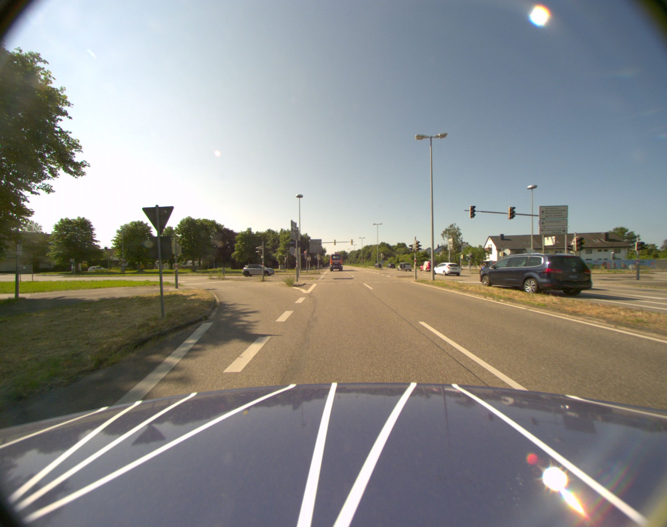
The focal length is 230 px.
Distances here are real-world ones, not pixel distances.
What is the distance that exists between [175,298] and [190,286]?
10.2 m

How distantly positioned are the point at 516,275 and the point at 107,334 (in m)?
14.3

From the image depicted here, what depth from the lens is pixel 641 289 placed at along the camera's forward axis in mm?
13376

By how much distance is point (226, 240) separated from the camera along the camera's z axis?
67851mm

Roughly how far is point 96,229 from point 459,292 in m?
67.6

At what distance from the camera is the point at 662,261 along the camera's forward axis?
47132 millimetres

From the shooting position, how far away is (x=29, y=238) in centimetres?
1184

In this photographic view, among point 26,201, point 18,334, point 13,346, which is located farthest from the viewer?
point 26,201

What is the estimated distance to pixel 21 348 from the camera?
464 cm

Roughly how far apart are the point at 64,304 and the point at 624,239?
128348 millimetres

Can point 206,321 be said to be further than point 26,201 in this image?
No

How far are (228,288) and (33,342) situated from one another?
39.9 ft

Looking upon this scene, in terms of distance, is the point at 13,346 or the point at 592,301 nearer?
the point at 13,346

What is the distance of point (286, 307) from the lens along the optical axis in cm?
902

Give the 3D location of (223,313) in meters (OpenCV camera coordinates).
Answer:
(-3.95, 1.66, 8.32)

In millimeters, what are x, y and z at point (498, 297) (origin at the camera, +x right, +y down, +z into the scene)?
(6374, 1214, 9135)

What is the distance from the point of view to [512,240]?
77060 mm

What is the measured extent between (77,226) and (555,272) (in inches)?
2790

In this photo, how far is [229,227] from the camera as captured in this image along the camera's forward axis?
69.2 meters

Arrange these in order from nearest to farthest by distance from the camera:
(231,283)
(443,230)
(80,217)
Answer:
(231,283), (80,217), (443,230)

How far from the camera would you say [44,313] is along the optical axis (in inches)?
334

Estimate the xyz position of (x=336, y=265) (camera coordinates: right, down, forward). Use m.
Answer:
(0.37, -0.17, 45.25)

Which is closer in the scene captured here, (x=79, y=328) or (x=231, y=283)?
(x=79, y=328)
